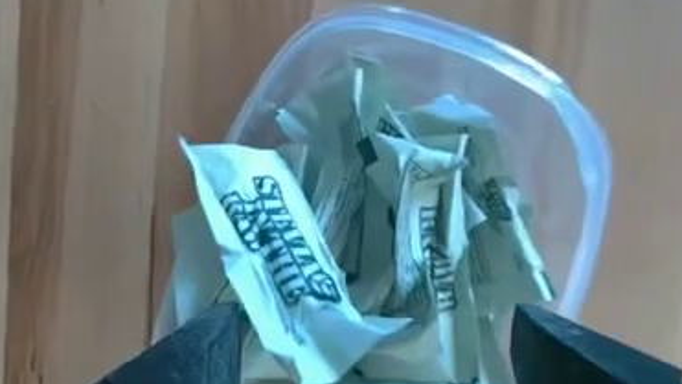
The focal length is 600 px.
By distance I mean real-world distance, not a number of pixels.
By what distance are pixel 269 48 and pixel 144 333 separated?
0.098 m

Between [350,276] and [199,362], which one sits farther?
[350,276]

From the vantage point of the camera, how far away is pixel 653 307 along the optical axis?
202mm

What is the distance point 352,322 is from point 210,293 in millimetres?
29

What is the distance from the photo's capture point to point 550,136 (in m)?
0.195

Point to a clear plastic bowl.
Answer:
(539, 94)

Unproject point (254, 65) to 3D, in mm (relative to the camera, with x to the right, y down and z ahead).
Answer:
(-27, -39, 186)

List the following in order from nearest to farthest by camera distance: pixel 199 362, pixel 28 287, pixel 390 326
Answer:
pixel 199 362
pixel 390 326
pixel 28 287

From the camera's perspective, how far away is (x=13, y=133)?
0.594 feet

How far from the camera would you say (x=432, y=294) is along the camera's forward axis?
0.474 feet

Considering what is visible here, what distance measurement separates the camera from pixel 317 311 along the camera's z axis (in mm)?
118

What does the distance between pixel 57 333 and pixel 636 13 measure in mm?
211

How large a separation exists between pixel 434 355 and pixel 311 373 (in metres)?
0.044

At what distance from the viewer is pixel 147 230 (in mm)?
186

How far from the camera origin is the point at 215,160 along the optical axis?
125mm

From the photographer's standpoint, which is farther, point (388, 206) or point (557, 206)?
point (557, 206)

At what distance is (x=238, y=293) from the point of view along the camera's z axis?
11.3cm

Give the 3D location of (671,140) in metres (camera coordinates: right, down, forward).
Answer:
(0.108, -0.017, 0.198)
